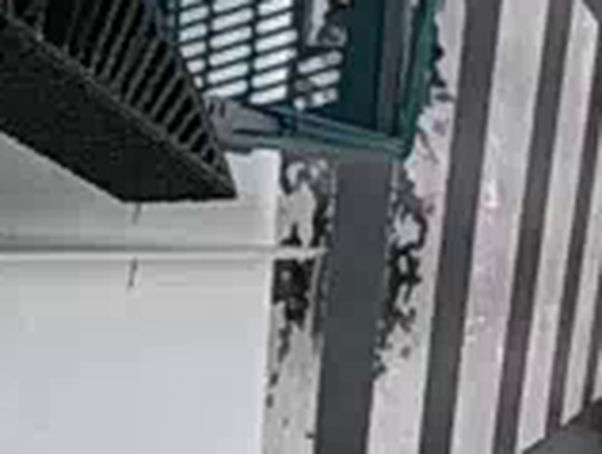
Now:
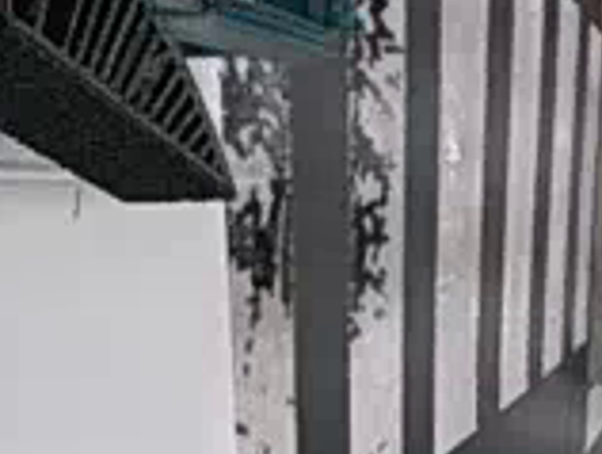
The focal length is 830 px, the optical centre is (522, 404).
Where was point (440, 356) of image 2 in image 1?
[461, 399]
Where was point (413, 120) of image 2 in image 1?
[456, 166]
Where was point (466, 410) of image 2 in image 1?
[482, 453]
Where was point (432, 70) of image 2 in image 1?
[480, 119]
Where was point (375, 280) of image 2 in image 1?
[404, 319]
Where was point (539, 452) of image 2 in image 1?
out of view
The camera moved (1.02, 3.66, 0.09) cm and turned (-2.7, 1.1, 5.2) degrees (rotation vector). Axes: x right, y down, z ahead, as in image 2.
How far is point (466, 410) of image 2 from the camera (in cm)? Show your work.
Match in image 1: (482, 453)
Lens distortion: small
With the camera's turn undone = (482, 453) rotated by (2.7, -1.1, -5.2) degrees = (469, 418)
Disparity in y = 418 − 410 = 8 px, too small to triangulate
Depth by eye ≈ 365.6 cm
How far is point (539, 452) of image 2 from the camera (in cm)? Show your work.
Match in image 1: out of view, so can't triangulate
Depth by eye ≈ 519.8 cm
